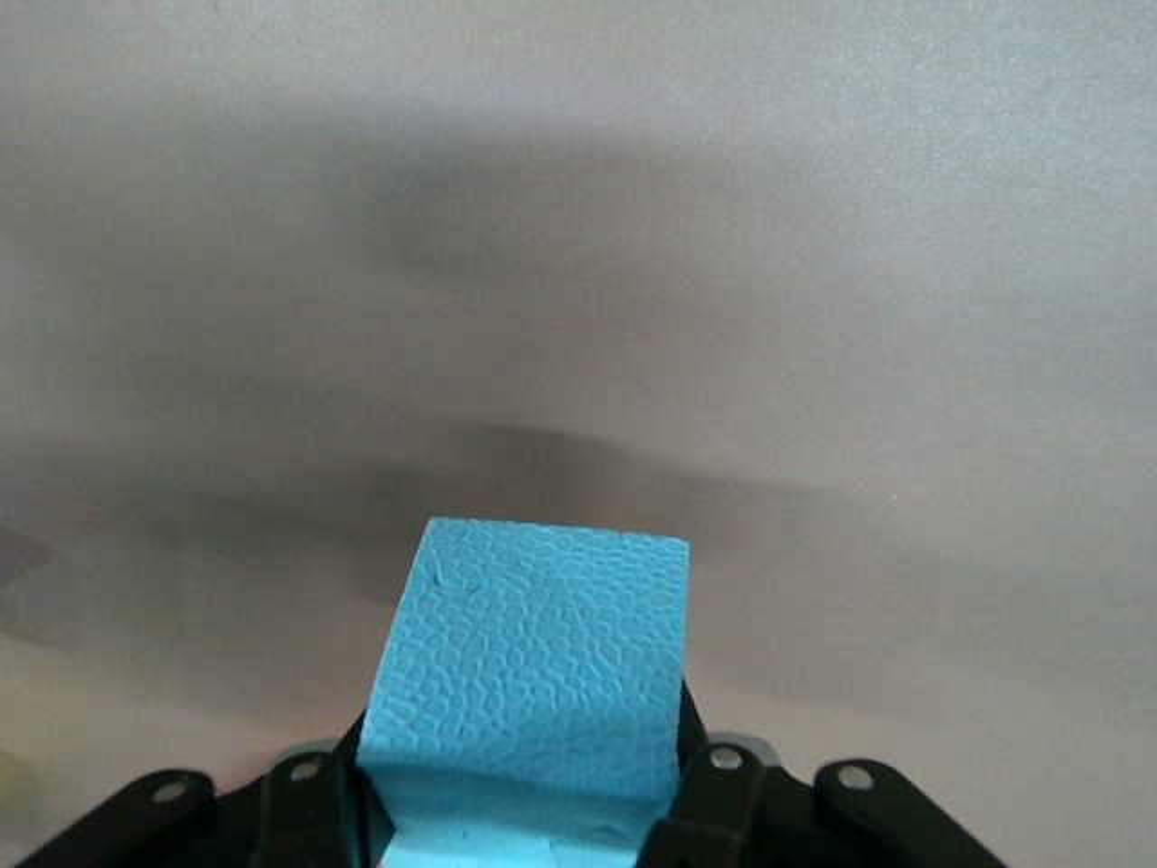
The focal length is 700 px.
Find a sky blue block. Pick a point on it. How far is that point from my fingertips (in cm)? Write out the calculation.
Where the fingertips would meet: pixel (536, 691), depth: about 16.4 cm
Sky blue block: pixel (519, 731), depth: about 11.8 cm
Forward = object depth - fingertip depth = 11.8 - 16.4 = -4.6 cm
Right of the fingertips: about 0.0 cm
Down from the fingertips: about -1.0 cm
Total distance = sqrt(forward^2 + right^2 + down^2) = sqrt((-4.6)^2 + 0.0^2 + (-1.0)^2) = 4.7 cm
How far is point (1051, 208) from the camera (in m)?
0.178
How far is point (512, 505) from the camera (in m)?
0.242
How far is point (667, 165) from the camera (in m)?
0.191
